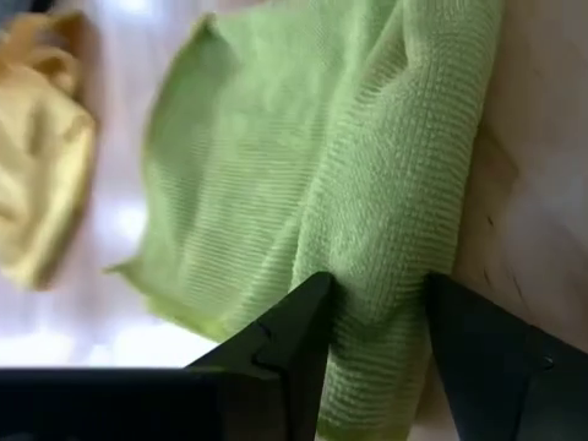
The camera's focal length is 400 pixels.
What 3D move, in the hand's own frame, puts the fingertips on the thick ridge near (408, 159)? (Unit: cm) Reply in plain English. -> Move 0.6 cm right, 3.5 cm up and 0.9 cm forward.
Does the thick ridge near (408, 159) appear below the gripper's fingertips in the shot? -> No.
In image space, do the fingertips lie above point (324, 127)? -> No.
